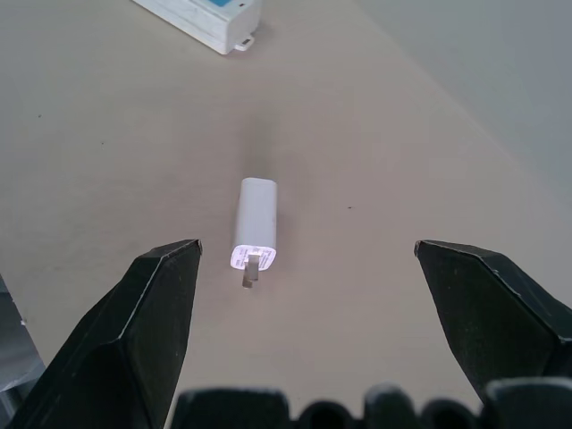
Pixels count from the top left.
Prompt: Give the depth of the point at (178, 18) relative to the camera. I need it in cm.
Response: 30.3

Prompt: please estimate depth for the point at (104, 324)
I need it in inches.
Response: 2.4

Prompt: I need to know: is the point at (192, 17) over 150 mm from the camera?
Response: Yep.

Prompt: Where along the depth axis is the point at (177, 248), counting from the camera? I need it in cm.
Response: 8.8

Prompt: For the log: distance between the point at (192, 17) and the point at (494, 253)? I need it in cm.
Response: 30.4

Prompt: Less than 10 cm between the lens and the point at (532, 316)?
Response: Yep.

